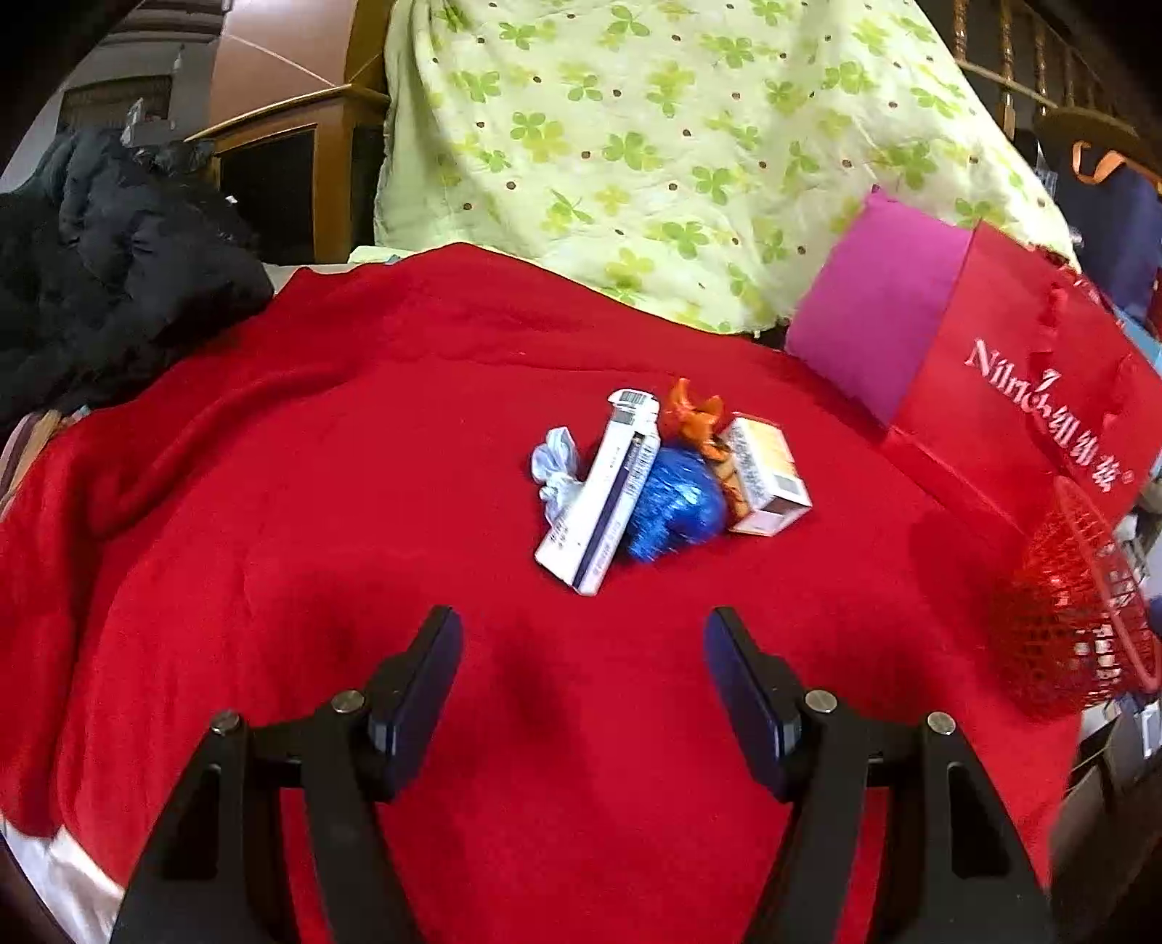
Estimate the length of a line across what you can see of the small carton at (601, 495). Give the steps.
Actual span ≈ 12.4 cm
Edge pixels: (562, 579), (650, 394)
Span in pixels = √((650 - 562)² + (579 - 394)²) = 205 px
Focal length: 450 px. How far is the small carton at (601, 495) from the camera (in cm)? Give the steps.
Distance from the camera = focal length · actual span / span in pixels = 450 · 12.4 / 205 = 27.2 cm
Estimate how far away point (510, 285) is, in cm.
56.8
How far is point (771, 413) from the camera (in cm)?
48.1
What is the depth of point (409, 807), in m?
0.160
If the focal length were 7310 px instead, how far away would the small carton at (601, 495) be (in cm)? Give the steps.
Distance from the camera = focal length · actual span / span in pixels = 7310 · 12.4 / 205 = 442.2 cm
